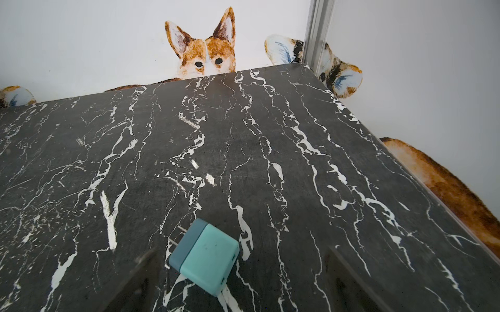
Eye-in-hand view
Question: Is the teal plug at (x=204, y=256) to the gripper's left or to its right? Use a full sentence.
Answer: The lateral correction needed for the teal plug at (x=204, y=256) is to the left.

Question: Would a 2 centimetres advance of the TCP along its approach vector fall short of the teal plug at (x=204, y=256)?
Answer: Yes

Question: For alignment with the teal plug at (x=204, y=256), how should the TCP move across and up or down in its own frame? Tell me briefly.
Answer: Go 3.3 centimetres to the left and 4.5 centimetres down.

